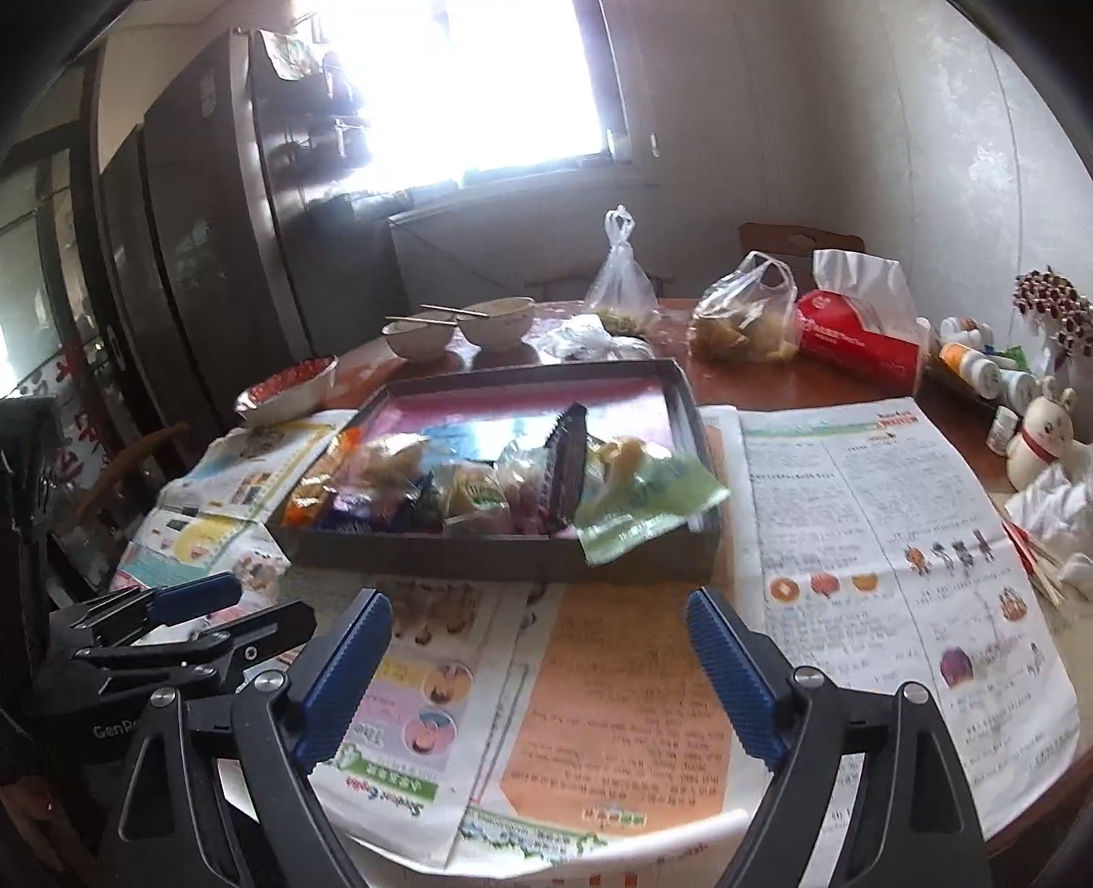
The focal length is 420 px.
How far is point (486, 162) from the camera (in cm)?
114.6
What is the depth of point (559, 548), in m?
0.216
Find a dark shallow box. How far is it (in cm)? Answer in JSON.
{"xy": [684, 553], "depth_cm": 20.8}
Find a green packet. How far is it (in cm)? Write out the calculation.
Pixel: (669, 488)
Edges: (579, 541), (703, 466)
Size in the image = sqrt((703 - 579)^2 + (541 - 466)^2) = 145 px
True size: about 7.5 cm
Distance from the camera = focal length * true size / size in the image = 420 * 7.5 / 145 = 21.7 cm
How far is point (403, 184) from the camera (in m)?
1.065
